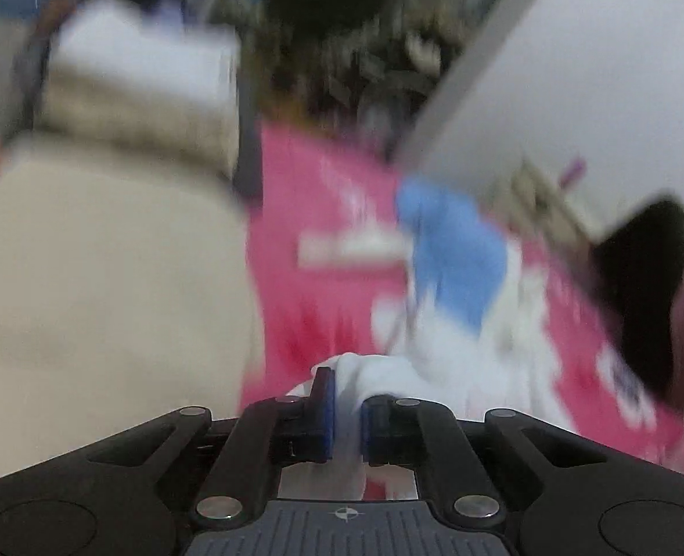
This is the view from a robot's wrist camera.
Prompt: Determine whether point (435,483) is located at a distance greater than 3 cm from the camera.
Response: yes

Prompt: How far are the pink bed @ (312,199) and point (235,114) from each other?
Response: 25.4 cm

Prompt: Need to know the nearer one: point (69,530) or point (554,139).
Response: point (69,530)

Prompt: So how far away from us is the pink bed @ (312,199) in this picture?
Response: 68.0 cm

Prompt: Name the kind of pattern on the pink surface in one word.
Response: Floral

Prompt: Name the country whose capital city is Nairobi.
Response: Kenya

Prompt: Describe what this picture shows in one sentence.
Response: A black gripper holds a piece of white cloth above a pink patterned surface with blue and white items on it, all rather blurry in the background.

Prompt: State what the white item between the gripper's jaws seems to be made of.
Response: It seems to be made of soft fabric.

